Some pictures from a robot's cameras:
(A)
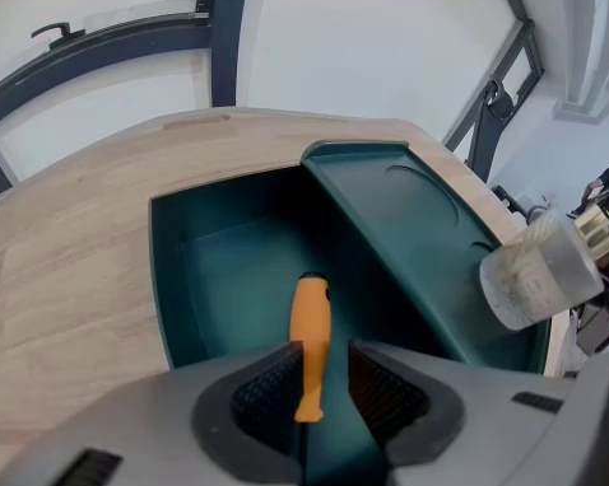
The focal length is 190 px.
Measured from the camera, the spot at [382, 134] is 16 inches away.
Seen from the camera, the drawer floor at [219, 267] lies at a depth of 6 inches.
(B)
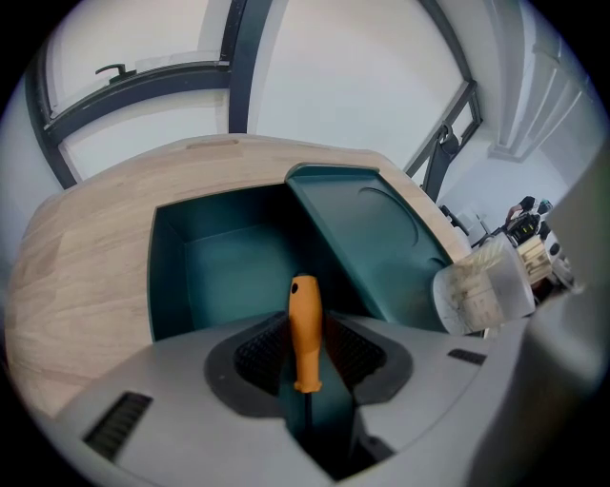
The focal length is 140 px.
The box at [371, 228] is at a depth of 4 inches.
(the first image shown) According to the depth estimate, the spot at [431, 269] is 4 inches from the camera.
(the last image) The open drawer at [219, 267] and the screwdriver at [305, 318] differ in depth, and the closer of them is the screwdriver.
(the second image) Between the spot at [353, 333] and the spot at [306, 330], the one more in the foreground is the spot at [353, 333].
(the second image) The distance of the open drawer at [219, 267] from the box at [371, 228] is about 5 inches.
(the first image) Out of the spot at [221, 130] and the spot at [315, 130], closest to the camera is the spot at [221, 130].
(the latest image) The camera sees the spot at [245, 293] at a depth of 5 inches.
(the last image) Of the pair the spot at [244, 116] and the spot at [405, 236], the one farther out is the spot at [244, 116].
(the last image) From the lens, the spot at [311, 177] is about 5 inches away.
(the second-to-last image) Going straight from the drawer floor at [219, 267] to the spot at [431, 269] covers 6 inches.
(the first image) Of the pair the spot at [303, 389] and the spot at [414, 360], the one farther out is the spot at [303, 389].
